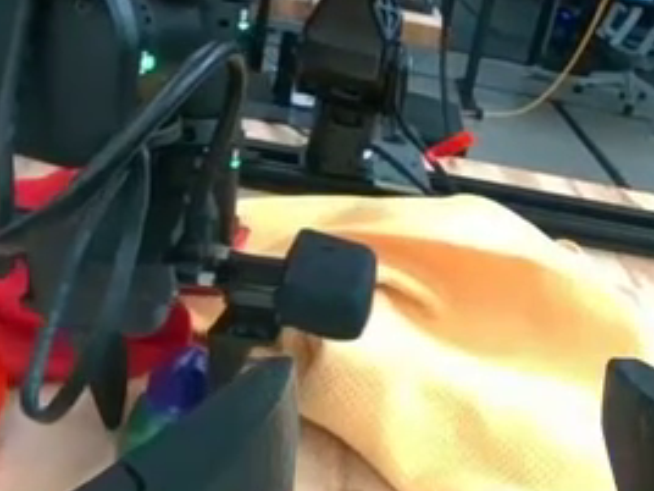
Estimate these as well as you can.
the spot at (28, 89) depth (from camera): 24.4 centimeters
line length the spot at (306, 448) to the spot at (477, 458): 8.5 centimeters
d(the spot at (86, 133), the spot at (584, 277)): 34.7 centimeters
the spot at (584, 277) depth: 49.3 centimeters
